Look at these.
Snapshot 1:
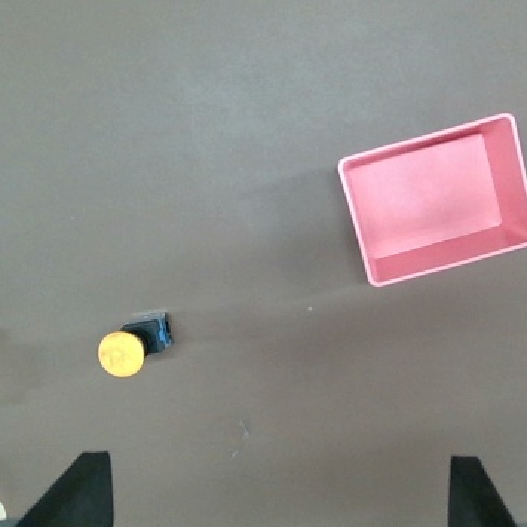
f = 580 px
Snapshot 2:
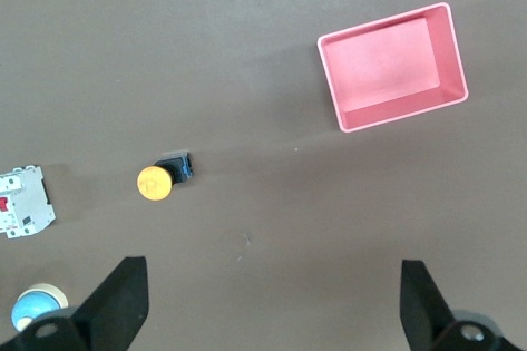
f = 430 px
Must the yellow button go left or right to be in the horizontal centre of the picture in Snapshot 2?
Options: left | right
right
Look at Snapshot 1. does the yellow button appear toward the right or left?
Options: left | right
left
